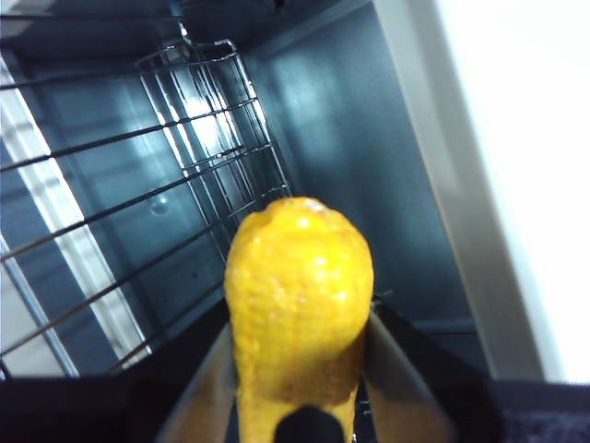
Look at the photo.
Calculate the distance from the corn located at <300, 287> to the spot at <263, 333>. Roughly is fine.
15 mm
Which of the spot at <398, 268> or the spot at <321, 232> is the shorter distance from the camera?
the spot at <321, 232>
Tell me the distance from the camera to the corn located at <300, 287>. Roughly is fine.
93 mm
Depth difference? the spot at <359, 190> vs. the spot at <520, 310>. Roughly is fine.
201 mm
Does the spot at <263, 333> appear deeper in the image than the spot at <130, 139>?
no
